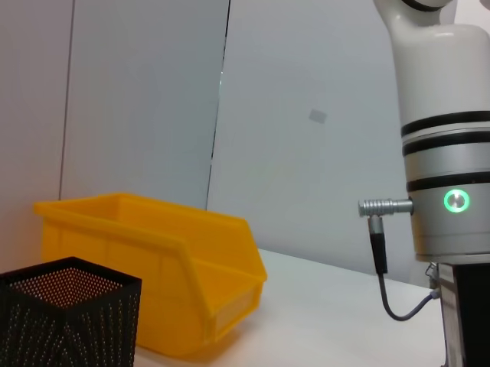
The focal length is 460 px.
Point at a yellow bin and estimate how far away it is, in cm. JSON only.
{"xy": [152, 261], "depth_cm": 43.9}
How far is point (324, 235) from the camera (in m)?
0.88
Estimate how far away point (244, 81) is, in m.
0.90
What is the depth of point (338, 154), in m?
0.86
